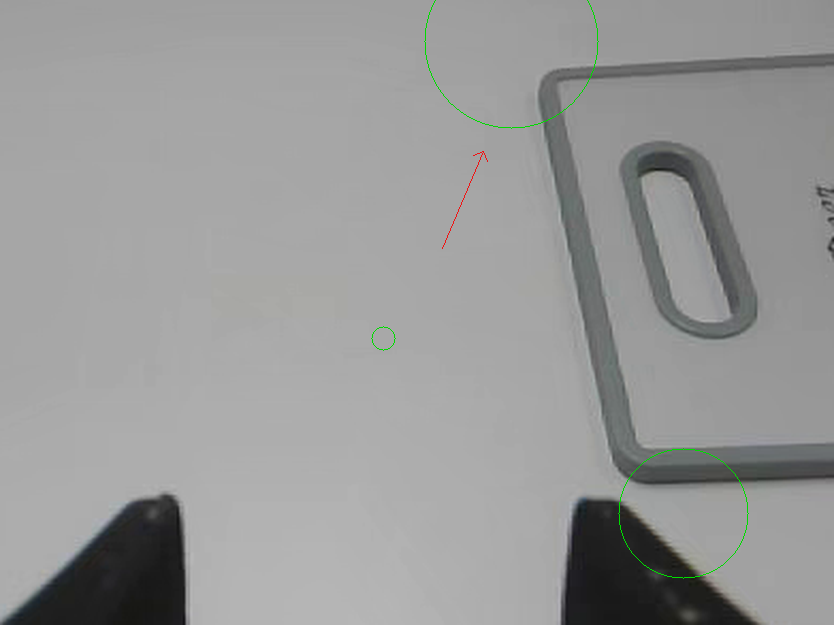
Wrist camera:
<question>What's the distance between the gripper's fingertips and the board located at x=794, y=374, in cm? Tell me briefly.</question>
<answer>Roughly 32.2 centimeters.</answer>
